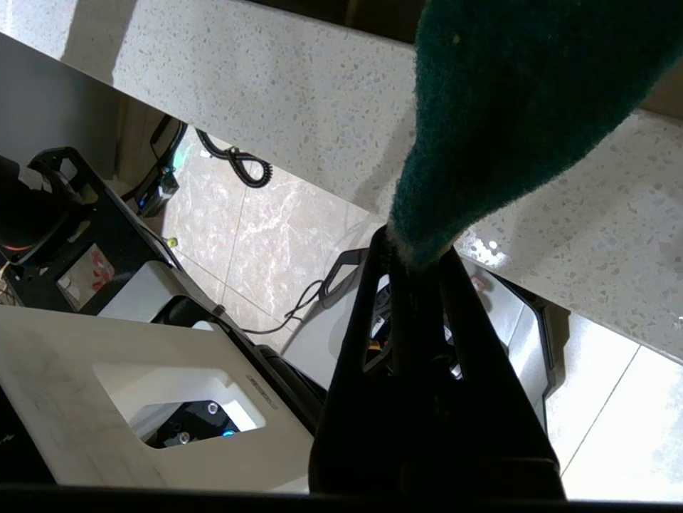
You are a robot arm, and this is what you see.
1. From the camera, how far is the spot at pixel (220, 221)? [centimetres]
159.2
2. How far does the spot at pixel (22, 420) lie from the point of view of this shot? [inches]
7.7
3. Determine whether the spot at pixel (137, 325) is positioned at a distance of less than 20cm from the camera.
no
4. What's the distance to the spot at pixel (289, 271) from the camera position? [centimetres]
145.9
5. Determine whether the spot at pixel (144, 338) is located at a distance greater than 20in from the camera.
no
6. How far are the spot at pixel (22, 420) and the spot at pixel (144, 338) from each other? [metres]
0.132
